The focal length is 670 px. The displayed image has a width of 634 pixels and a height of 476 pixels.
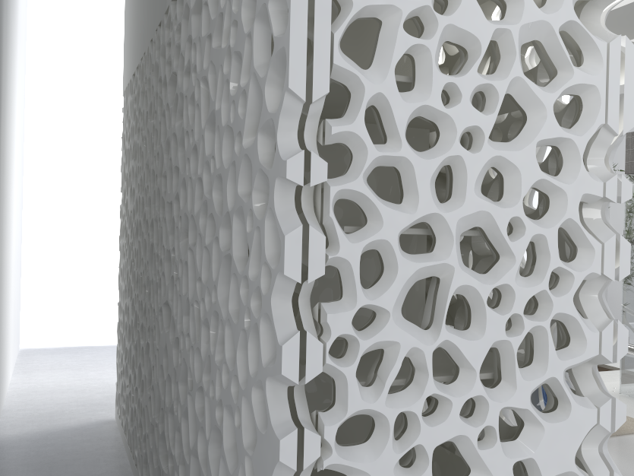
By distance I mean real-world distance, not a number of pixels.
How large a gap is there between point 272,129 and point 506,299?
916 millimetres

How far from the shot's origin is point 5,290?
271 inches

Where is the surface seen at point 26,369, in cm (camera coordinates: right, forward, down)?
(-371, 875, 167)

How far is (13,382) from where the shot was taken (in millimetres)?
8013

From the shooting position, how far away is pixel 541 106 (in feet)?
7.06

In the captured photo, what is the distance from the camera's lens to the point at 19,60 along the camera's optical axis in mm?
8409

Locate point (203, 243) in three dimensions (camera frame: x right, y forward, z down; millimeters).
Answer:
(-479, 2858, 24)

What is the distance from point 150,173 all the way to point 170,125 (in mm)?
699

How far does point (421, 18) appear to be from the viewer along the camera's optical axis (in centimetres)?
203

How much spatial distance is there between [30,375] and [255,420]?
7.23 meters

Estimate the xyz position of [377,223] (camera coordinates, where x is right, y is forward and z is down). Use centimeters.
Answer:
(18, 196, -4)

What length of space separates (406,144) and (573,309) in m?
0.81

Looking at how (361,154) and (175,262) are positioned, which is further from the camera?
(175,262)

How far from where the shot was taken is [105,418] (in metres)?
6.54

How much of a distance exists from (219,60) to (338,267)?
114cm

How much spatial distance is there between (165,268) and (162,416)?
85 cm

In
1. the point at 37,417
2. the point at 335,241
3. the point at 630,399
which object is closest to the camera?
the point at 335,241

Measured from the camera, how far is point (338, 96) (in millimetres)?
2385

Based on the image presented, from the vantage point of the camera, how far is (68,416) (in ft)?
21.7

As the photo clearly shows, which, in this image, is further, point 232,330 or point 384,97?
point 232,330

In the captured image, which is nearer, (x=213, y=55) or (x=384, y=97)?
(x=384, y=97)

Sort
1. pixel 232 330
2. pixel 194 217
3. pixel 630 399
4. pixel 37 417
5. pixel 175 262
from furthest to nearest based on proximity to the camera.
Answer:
pixel 630 399, pixel 37 417, pixel 175 262, pixel 194 217, pixel 232 330

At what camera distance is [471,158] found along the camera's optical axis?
2051mm
